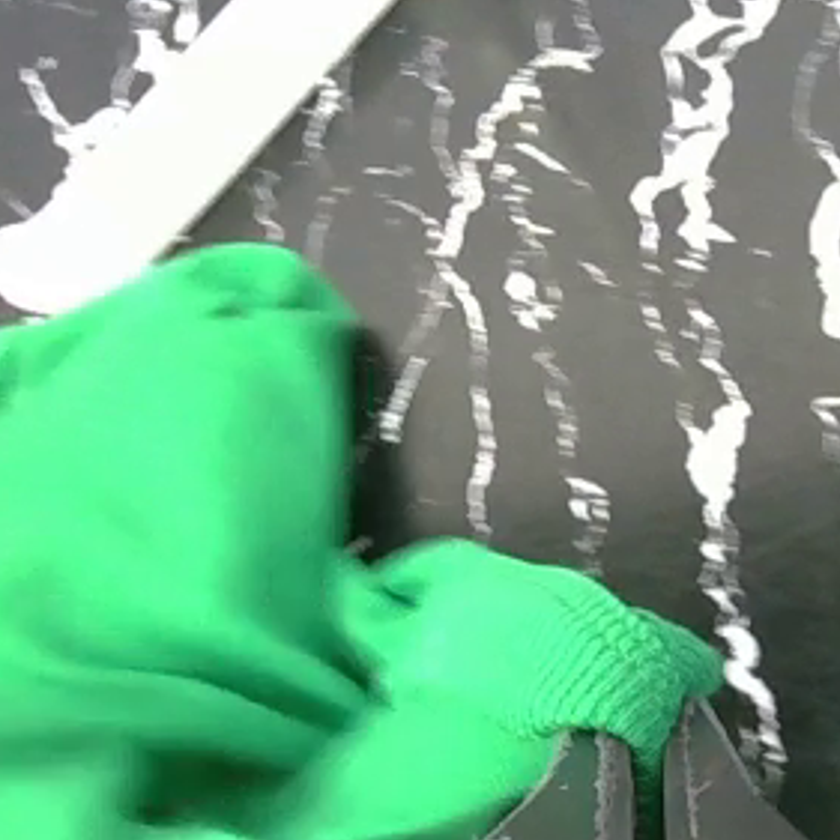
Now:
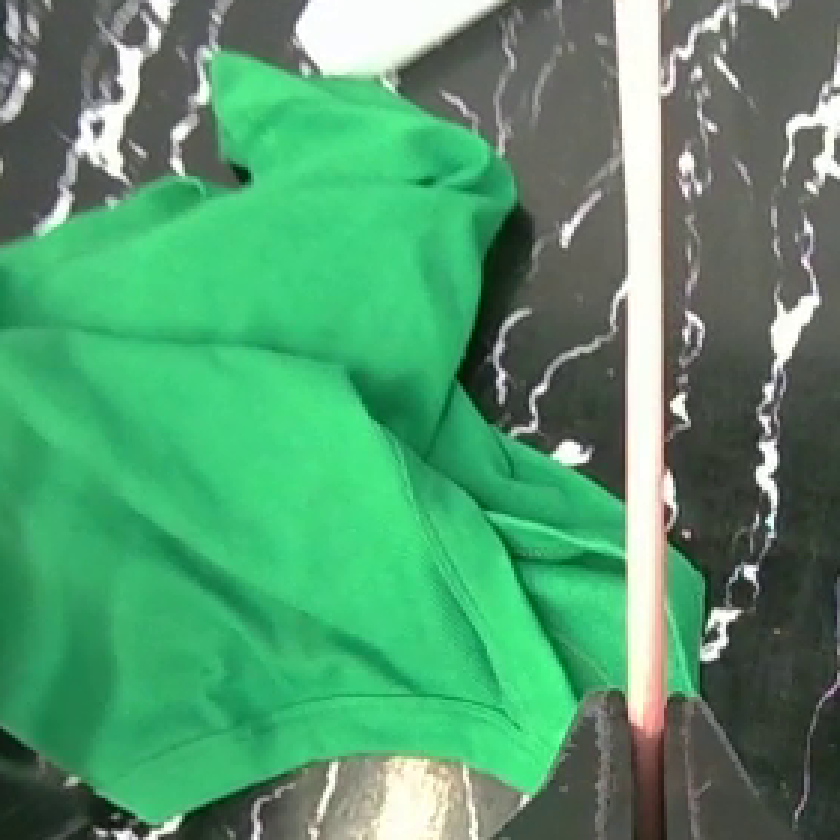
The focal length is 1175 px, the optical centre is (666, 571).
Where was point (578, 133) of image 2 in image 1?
[375, 293]
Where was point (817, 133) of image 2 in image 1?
[677, 194]
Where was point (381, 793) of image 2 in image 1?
out of view
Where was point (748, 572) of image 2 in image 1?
hidden
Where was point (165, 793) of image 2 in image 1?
out of view
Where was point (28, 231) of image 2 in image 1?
out of view
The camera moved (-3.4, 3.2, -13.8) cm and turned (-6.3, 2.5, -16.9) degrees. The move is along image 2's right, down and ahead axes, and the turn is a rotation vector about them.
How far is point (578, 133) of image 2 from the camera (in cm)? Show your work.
Same point in image 1: (375, 293)
Lens distortion: small
Without the rotation = (375, 293) rotated by (6.3, -2.5, 16.9) degrees = (427, 65)
Parallax in x = 427 − 578 = -151 px
Pixels from centre = 427 − 666 = -239 px
Depth = (focal length × move right − pixels from centre × move ahead) ÷ parallax = (1175 × (-3.4) − (-239) × (-13.8)) ÷ (-151) = (-3995 − 3298.2) ÷ (-151) = -7293.2 ÷ (-151) = 48.3 cm
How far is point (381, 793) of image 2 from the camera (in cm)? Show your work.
Same point in image 1: out of view, so can't triangulate
Estimated depth ≈ 43.5 cm
